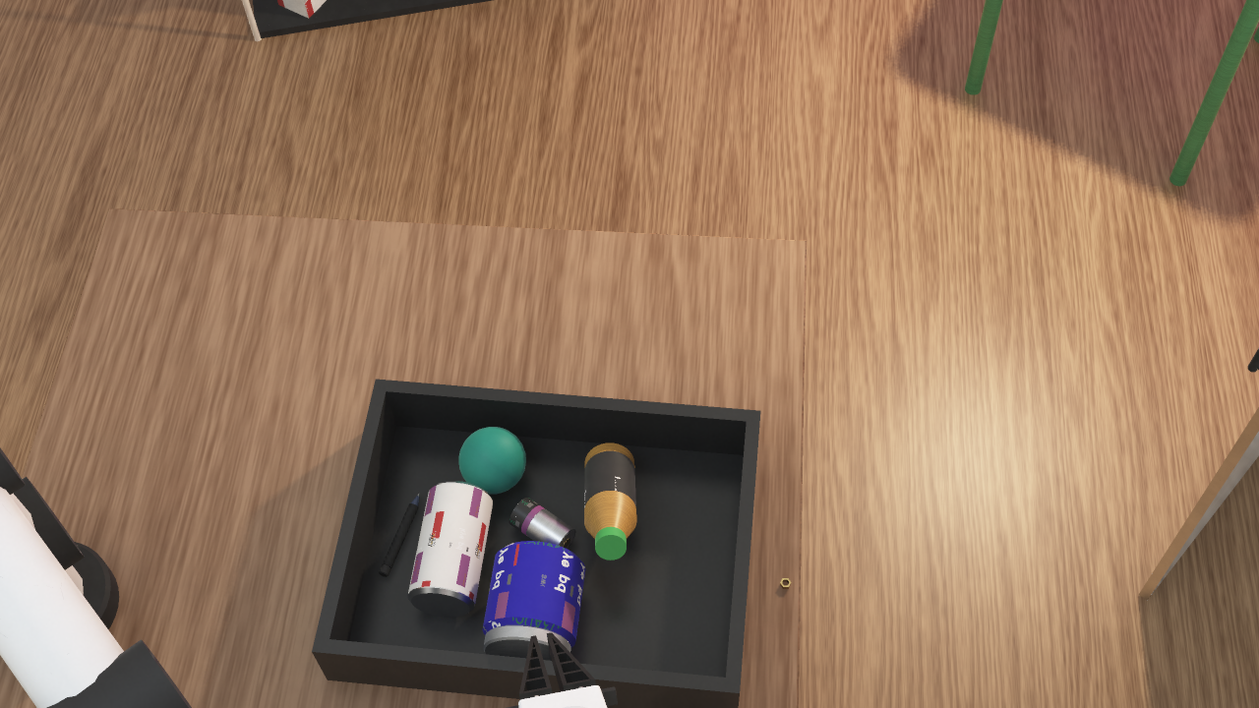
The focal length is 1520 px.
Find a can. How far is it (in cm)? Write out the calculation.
Position in the image: (450, 549)
Endpoints: (438, 616), (465, 482)
Span in pixels = √((465 - 438)² + (616 - 482)²) = 137 px
Actual span ≈ 13.4 cm
Depth = focal length × actual span / span in pixels = 1520 × 13.4 / 137 = 148.7 cm
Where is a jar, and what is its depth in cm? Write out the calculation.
Position in the image: (532, 598)
Endpoints: (489, 594), (580, 607)
Span in pixels = √((580 - 489)² + (607 - 594)²) = 92 px
Actual span ≈ 8.7 cm
Depth = focal length × actual span / span in pixels = 1520 × 8.7 / 92 = 143.7 cm
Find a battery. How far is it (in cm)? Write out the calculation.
Position in the image: (541, 524)
Endpoints: (514, 508), (570, 545)
Span in pixels = √((570 - 514)² + (545 - 508)²) = 67 px
Actual span ≈ 6.8 cm
Depth = focal length × actual span / span in pixels = 1520 × 6.8 / 67 = 154.3 cm
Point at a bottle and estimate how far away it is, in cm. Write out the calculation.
Position in the image: (610, 499)
Endpoints: (584, 501), (635, 501)
Span in pixels = 635 - 584 = 51 px
Actual span ≈ 5.0 cm
Depth = focal length × actual span / span in pixels = 1520 × 5.0 / 51 = 149.0 cm
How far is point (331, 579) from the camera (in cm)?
146.0
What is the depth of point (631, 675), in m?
1.402
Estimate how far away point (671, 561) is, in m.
1.540
